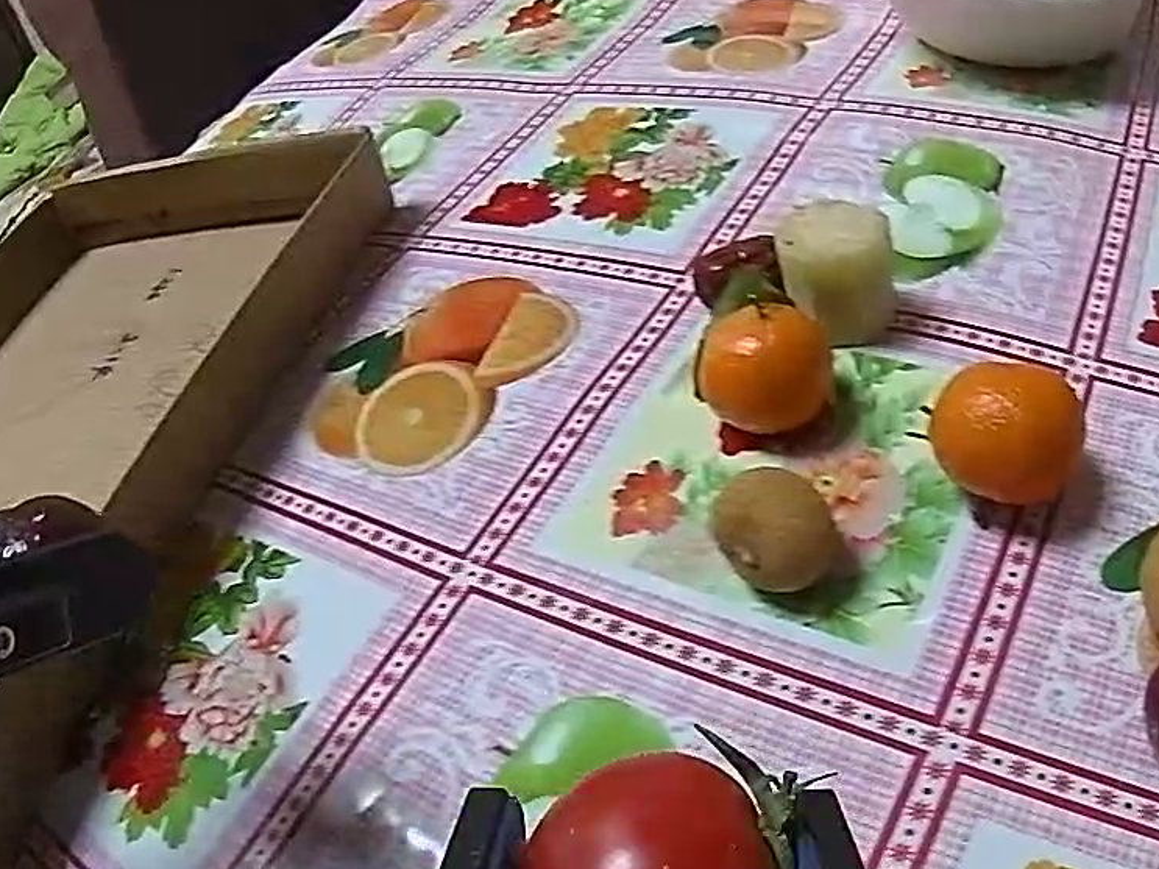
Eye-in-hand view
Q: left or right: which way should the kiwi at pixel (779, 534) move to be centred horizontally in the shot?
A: left
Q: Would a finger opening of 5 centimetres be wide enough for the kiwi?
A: Yes.
